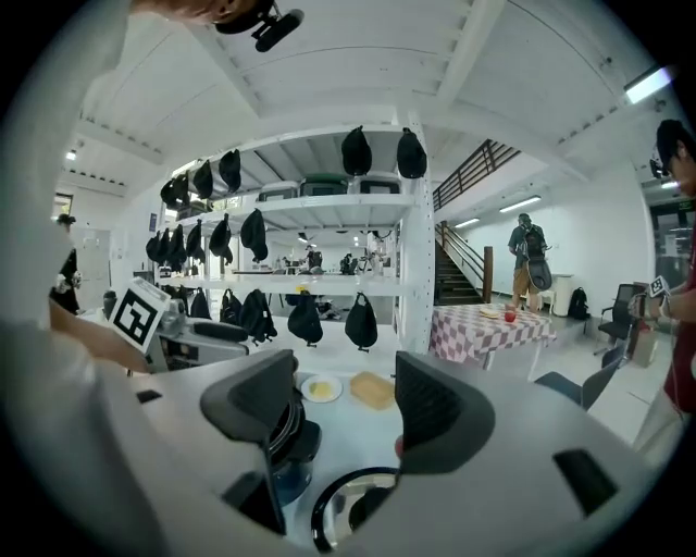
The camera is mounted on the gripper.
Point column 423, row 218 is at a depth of 69.5 centimetres.
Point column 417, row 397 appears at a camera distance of 6.5 centimetres.
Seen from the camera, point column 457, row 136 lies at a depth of 255.1 centimetres.
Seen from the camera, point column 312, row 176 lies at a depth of 90.1 centimetres.
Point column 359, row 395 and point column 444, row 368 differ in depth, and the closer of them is point column 444, row 368.
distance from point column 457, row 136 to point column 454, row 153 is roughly 71.1 centimetres
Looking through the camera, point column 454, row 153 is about 318.7 centimetres away.
